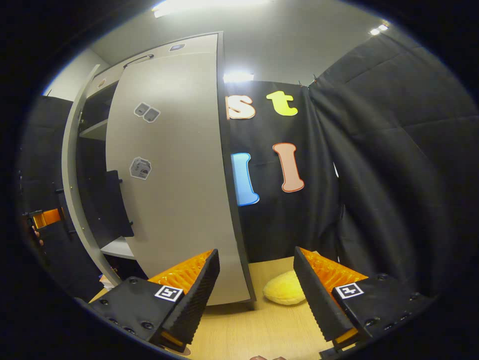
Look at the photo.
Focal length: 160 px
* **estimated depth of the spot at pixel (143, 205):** 278 mm.
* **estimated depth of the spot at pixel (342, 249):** 746 mm.
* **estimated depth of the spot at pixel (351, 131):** 679 mm.
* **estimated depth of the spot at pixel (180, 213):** 297 mm.
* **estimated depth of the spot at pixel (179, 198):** 294 mm.
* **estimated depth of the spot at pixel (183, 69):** 270 mm.
